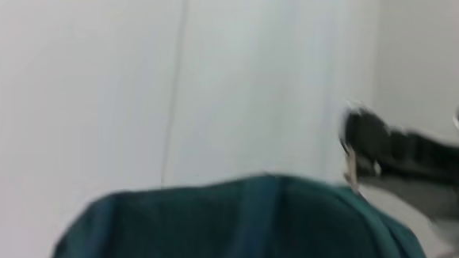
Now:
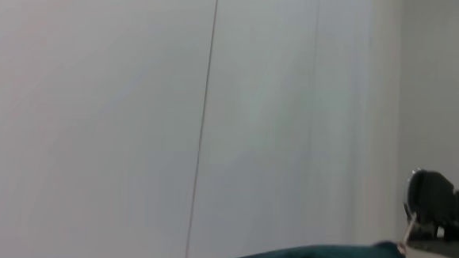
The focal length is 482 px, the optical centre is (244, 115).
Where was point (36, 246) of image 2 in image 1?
[11, 173]
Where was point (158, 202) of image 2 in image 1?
[133, 137]
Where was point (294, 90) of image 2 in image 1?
[271, 34]
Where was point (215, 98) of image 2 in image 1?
[191, 37]
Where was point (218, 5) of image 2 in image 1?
out of view
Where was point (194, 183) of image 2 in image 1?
[169, 120]
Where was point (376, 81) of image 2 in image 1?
[354, 29]
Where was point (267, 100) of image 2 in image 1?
[244, 42]
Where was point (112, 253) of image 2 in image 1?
[87, 183]
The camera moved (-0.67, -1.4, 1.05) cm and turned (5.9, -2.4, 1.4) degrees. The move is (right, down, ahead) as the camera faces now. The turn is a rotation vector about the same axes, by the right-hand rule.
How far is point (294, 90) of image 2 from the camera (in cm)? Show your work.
Same point in image 1: (271, 34)
Lens distortion: small
Corrected for the turn = (271, 34) rotated by (-5.9, 2.4, -1.4) degrees = (290, 83)
Disparity in y = 83 - 90 = -7 px, too small to triangulate
Depth by eye ≈ 93.9 cm
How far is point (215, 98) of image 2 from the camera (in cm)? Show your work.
Same point in image 1: (191, 37)
Lens distortion: small
Corrected for the turn = (191, 37) rotated by (-5.9, 2.4, -1.4) degrees = (211, 89)
Disparity in y = 89 - 98 = -9 px, too small to triangulate
Depth by eye ≈ 70.5 cm
